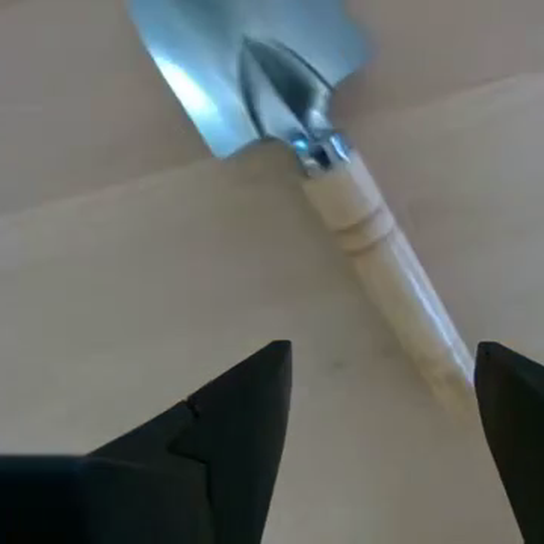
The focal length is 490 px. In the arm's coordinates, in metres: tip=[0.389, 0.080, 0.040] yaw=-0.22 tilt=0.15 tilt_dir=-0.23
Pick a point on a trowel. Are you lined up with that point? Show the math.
Trowel: at (253, 58)
Going straight down, the gripper lands at: (349, 289)
Offset right in the picture ≈ -0.026 m
Offset up in the picture ≈ 0.065 m
Picture right, in the arm's axes = (cos(yaw), sin(yaw)) = (cos(-0.22), sin(-0.22)) = (0.976, -0.218)
Picture up, in the arm's axes = (-sin(yaw), cos(yaw)) = (0.218, 0.976)
Move = offset right × picture right + offset up × picture up = -0.026 × (0.976, -0.218) + 0.065 × (0.218, 0.976) = (-0.011, 0.069) m
Target = tip + move = (0.389, 0.080) + (-0.011, 0.069) = (0.378, 0.149) m
Length of the move = √((-0.011)² + 0.069²) = 0.070 m
Lined up (within 0.02 m)? 0.070 ≥ 0.02, so no
